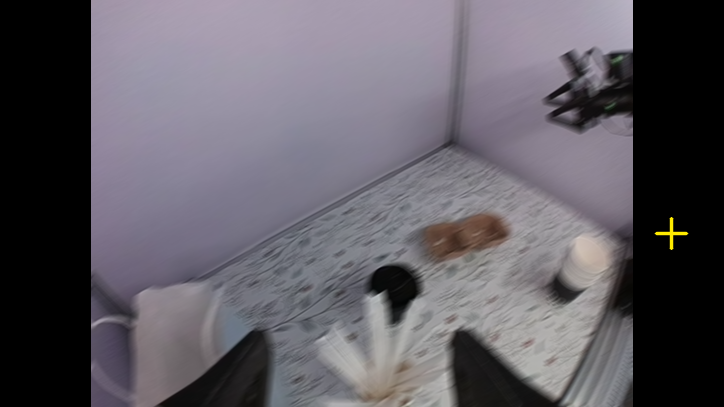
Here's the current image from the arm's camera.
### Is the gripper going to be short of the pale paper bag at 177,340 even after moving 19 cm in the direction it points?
No

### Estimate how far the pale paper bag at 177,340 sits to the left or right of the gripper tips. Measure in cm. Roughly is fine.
Left: 25 cm

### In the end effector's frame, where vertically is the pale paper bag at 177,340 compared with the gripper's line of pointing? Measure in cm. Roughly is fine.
Down: 22 cm

